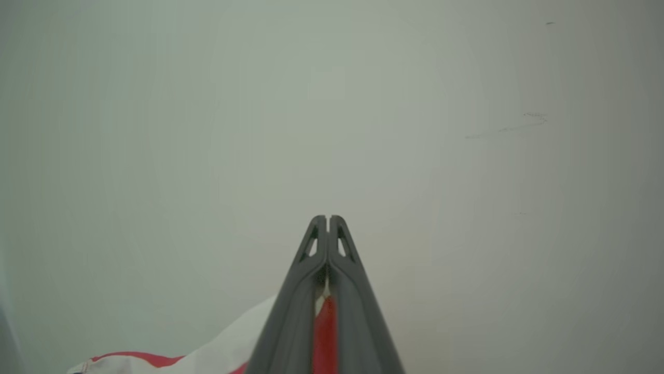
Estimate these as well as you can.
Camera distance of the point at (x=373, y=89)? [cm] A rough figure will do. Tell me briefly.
The point at (x=373, y=89) lies at roughly 37 cm from the camera.
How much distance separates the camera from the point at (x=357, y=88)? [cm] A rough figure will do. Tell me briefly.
Relative to the camera, the point at (x=357, y=88) sits at a depth of 37 cm.
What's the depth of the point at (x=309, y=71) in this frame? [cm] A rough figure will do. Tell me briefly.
Looking through the camera, the point at (x=309, y=71) is about 38 cm away.
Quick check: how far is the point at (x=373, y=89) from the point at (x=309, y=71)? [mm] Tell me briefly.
From the point at (x=373, y=89) to the point at (x=309, y=71) it is 99 mm.
